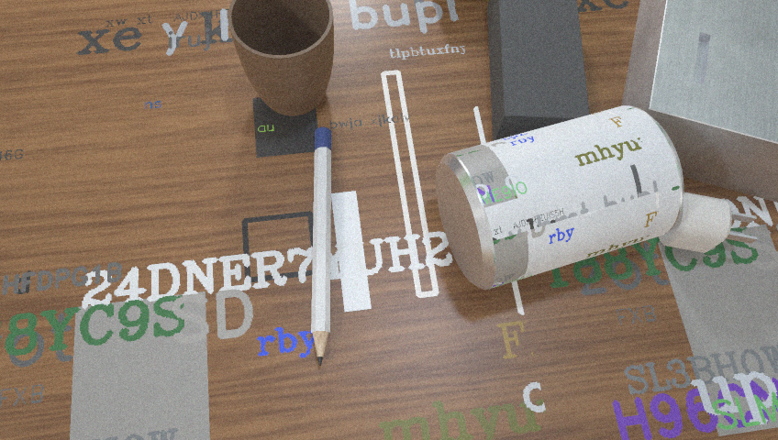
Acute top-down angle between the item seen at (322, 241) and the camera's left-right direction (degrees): 88
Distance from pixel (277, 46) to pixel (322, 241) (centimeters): 13.1
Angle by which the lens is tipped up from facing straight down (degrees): 23
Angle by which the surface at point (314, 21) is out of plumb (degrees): 4
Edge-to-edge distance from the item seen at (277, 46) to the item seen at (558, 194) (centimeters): 8.5
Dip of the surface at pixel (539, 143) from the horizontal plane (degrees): 29
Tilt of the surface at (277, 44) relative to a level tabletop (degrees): 79
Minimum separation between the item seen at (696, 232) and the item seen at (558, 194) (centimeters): 0.8
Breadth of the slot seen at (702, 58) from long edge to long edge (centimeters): 0.6
